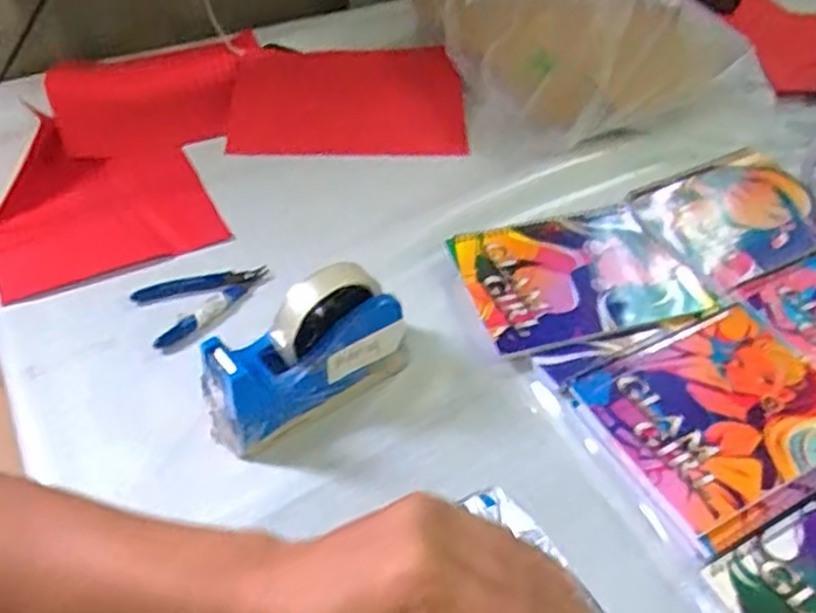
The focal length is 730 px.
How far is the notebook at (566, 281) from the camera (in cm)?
68.6
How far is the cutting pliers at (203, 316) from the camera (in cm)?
65.8
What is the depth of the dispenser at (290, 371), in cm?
55.9
